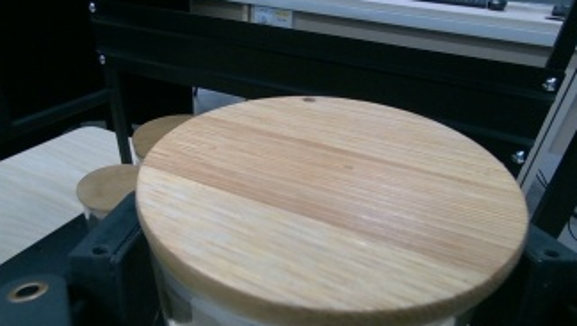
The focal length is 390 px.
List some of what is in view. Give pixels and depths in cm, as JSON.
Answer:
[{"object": "wooden lid", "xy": [330, 198], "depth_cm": 6.7}]

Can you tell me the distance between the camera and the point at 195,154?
7.6 cm

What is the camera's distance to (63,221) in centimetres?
42.3

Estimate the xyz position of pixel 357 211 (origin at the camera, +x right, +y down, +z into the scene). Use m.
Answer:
(0.011, 0.008, 0.065)

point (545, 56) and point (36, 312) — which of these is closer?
point (36, 312)

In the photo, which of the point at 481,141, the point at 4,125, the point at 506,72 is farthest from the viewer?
the point at 4,125

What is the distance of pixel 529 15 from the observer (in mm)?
1420

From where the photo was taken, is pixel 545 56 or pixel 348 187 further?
pixel 545 56

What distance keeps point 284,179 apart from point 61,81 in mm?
1315

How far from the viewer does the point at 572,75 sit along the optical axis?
1.309 metres

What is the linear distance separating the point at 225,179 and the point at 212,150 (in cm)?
1.0

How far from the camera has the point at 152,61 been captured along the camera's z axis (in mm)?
370

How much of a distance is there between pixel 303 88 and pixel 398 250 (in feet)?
0.895

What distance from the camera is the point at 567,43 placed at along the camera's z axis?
0.240m

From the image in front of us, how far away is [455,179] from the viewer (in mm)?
74

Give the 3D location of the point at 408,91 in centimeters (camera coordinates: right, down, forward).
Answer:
(8.6, -5.1, 28.5)

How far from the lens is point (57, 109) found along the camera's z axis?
14.08 inches

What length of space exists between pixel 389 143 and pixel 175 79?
322 mm
